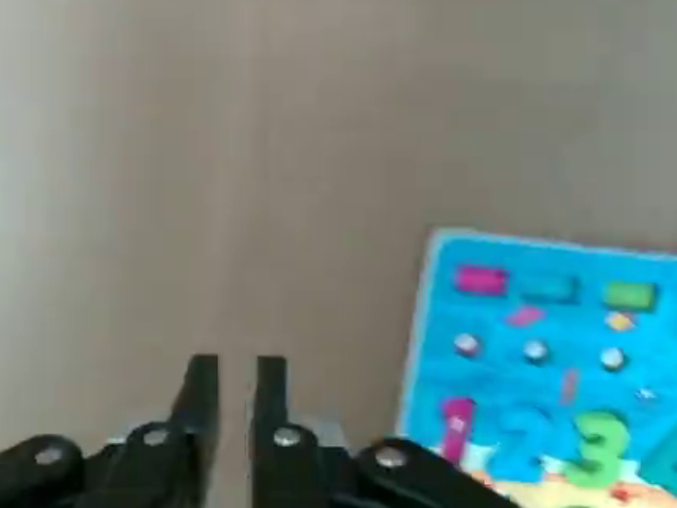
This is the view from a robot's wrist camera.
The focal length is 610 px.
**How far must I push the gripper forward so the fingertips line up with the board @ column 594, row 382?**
13.0 cm.

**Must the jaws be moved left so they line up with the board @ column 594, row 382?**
No.

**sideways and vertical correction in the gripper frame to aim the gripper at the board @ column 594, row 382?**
Right 15.9 cm / down 5.8 cm.

